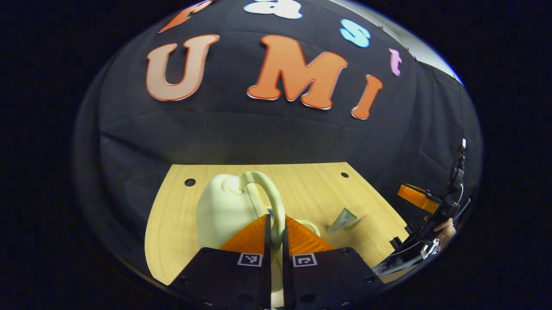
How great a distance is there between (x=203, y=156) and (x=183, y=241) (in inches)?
16.97

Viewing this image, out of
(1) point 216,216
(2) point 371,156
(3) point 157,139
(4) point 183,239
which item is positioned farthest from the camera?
(2) point 371,156

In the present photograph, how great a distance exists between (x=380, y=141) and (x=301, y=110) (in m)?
0.495

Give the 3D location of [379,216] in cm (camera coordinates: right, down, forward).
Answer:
(50.2, 32.4, 46.6)

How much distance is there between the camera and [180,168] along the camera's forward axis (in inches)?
22.49

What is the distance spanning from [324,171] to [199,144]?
26.03 inches

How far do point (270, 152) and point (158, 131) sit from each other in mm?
528

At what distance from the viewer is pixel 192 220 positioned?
363 millimetres

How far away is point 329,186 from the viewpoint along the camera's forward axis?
0.642 metres

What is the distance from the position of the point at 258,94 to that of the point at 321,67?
27.2 centimetres

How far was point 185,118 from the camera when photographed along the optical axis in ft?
1.404

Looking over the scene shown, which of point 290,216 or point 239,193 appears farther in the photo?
point 290,216

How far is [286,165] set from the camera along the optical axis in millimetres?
752

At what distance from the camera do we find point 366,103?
0.508 m

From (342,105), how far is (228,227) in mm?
649

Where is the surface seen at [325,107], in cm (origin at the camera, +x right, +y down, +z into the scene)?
(21.5, -24.5, 52.8)

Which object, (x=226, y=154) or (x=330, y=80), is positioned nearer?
(x=330, y=80)

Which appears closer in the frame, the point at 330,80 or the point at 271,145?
the point at 330,80

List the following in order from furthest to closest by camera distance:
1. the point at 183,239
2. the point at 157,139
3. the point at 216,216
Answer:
the point at 157,139 > the point at 183,239 > the point at 216,216

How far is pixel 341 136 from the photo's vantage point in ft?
2.134

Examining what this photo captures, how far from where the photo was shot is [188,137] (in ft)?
1.611

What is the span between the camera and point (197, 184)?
518 millimetres

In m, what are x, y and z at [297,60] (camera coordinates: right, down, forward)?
(0.077, -0.384, 0.364)
